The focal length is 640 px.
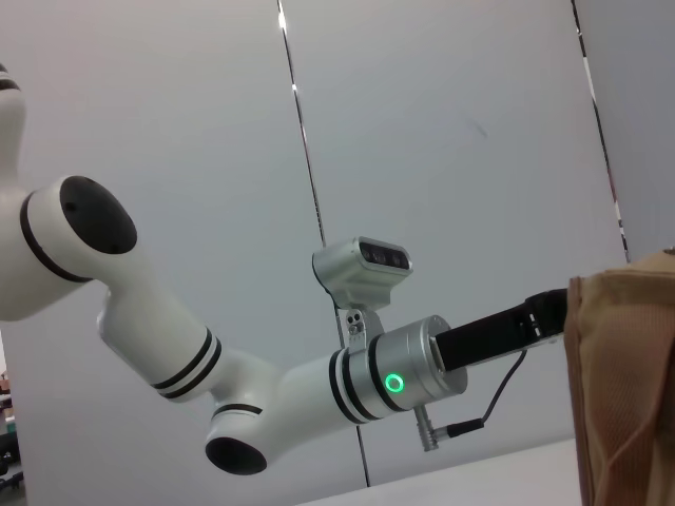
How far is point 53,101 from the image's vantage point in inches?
31.33

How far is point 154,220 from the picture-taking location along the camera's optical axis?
0.801m

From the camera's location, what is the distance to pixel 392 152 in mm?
839

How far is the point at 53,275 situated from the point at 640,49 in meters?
0.725

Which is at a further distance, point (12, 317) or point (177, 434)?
point (177, 434)

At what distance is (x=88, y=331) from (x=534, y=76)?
663 mm

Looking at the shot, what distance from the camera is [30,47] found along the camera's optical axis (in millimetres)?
797

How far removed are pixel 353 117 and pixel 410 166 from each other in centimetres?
9.8

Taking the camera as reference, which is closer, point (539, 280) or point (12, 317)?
point (12, 317)

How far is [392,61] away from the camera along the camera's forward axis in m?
0.847

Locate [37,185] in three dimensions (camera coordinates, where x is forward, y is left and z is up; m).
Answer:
(0.787, 0.375, 0.085)

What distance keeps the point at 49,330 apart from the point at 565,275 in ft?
2.156

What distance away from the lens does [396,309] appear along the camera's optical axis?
828 millimetres

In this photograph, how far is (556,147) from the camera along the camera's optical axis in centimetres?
86.3

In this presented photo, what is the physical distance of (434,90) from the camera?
2.789ft

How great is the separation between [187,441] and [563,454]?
461 millimetres

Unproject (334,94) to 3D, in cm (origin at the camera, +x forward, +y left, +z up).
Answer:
(83.6, 1.3, 21.0)

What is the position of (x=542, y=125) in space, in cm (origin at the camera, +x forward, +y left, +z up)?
(86.3, -26.6, 17.3)

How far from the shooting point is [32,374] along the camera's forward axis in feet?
2.529

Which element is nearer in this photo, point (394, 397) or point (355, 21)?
point (394, 397)

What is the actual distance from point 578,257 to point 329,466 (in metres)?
0.425
